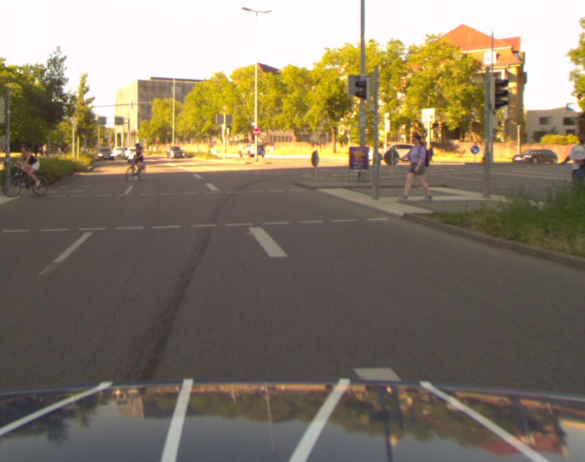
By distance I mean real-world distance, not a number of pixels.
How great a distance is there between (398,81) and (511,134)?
908 inches

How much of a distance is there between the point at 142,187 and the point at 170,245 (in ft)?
34.6

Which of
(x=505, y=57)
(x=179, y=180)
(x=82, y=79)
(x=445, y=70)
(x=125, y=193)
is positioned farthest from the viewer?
(x=505, y=57)

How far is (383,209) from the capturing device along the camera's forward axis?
11892mm

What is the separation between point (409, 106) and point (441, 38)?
11.4m

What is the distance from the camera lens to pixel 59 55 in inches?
740

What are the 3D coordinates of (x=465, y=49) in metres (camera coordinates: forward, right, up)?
(84.39, 28.76, 31.68)

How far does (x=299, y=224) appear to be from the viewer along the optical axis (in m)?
9.72

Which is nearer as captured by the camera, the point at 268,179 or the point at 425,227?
the point at 425,227

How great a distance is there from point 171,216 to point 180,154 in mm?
42370

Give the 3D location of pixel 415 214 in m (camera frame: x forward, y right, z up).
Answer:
(11.30, 2.55, 0.45)

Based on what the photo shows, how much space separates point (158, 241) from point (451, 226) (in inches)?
200

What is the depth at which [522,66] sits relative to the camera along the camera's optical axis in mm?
83392

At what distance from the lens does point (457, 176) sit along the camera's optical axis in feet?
75.1

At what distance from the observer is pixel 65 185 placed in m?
17.5

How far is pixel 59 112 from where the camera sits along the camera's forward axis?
18126 mm

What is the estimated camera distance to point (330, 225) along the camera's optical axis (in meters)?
9.75

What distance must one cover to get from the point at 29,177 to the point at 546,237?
12.8 m

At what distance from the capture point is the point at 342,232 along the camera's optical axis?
30.0 feet

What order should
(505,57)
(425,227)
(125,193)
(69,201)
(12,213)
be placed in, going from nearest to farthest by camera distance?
(425,227) < (12,213) < (69,201) < (125,193) < (505,57)

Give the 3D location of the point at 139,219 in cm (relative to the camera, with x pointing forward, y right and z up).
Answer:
(1006, -349, 23)

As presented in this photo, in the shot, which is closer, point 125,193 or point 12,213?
point 12,213

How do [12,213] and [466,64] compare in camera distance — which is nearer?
[12,213]
